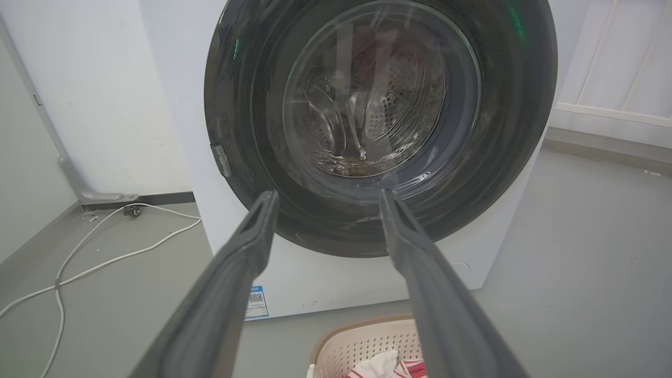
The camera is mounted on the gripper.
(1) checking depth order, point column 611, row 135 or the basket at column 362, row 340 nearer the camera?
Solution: The basket at column 362, row 340 is nearer the lens.
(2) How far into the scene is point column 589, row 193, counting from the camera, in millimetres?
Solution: About 1042mm.
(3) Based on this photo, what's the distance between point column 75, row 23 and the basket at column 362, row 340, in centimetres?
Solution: I'd say 117.2cm.
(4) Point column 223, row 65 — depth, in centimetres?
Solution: Somewhere near 30.7cm.
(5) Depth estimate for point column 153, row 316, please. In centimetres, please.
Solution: It's about 63.7cm away.
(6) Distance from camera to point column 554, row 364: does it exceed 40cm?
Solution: Yes.
